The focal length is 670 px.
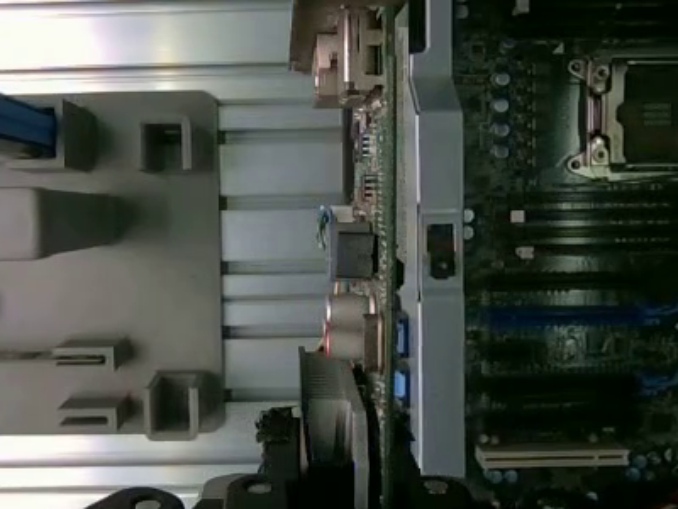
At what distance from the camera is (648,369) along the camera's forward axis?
1.333 ft

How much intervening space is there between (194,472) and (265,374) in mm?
77

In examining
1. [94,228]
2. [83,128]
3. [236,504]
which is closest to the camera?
[236,504]

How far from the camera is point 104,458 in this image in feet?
1.352

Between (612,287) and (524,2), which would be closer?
(524,2)

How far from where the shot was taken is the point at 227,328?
0.410m

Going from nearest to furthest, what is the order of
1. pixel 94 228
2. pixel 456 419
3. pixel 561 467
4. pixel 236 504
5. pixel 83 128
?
pixel 236 504 < pixel 456 419 < pixel 94 228 < pixel 83 128 < pixel 561 467

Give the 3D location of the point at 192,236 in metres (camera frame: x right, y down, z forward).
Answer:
(-0.089, -0.011, 0.400)

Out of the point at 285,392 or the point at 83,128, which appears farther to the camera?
the point at 285,392

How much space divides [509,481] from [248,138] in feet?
0.841

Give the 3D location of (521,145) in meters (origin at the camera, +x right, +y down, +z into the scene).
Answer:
(0.105, -0.063, 0.392)

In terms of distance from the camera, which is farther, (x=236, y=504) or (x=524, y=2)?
(x=524, y=2)

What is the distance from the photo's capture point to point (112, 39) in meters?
0.393

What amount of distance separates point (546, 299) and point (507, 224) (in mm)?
50

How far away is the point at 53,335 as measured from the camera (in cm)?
39.9

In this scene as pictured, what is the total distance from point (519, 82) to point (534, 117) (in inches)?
0.89

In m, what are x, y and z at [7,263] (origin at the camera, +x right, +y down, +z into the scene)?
(-0.202, 0.006, 0.394)

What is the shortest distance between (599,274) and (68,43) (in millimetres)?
344

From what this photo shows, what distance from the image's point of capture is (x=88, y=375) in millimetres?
400

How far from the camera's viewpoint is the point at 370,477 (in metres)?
0.122

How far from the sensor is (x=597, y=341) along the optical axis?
1.322 ft

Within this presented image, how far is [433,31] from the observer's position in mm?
252

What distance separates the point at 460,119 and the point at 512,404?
222 millimetres
